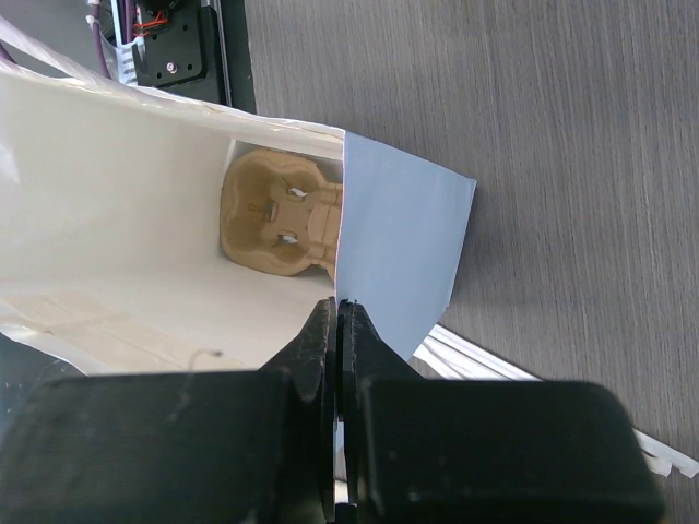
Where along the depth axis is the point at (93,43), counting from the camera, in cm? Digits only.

49.0

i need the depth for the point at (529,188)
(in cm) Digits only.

35.5

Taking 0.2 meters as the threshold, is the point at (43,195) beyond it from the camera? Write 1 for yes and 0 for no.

1

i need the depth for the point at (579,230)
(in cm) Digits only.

34.6

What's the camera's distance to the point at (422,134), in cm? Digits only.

37.9

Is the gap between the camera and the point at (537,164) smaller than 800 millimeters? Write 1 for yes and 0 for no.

1

